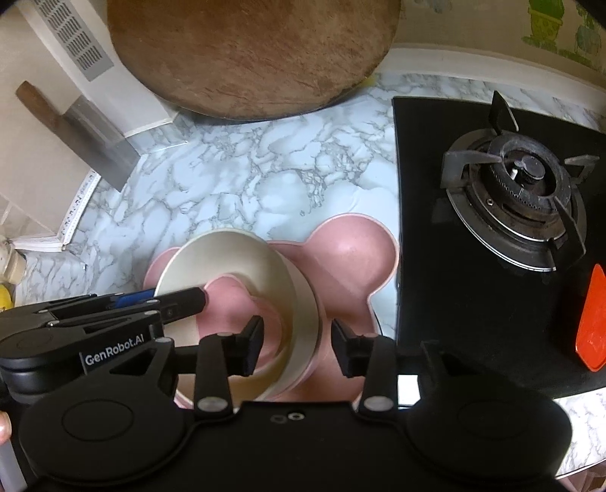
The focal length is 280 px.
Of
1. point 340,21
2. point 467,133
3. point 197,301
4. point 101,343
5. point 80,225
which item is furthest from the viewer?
point 80,225

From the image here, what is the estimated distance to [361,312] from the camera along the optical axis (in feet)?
0.679

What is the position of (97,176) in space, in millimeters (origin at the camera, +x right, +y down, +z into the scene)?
(-373, -151, 415)

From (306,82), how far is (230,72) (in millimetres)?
109

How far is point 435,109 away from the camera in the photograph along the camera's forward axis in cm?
33.6

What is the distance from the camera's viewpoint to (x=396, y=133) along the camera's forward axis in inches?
13.23

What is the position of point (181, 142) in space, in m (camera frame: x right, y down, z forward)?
(-0.213, -0.211, 0.459)

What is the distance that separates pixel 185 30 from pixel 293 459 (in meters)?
0.416

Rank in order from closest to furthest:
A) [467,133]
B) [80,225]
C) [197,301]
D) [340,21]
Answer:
[197,301] → [340,21] → [467,133] → [80,225]

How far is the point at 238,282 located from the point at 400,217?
7.36 inches

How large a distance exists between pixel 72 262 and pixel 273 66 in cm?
49.4

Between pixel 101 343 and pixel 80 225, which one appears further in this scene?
pixel 80 225

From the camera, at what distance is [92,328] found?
10.0 centimetres

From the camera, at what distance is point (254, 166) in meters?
0.378

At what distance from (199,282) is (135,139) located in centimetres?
43.5

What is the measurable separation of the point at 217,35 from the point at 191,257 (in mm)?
296

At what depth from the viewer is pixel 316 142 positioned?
36.8 cm

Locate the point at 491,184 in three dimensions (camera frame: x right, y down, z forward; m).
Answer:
(0.205, -0.078, 0.241)

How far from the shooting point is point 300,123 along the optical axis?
0.395 metres

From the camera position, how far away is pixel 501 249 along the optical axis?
228 millimetres

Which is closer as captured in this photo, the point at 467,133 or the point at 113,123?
the point at 467,133

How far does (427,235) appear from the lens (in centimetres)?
26.5

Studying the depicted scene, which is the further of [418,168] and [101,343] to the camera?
[418,168]
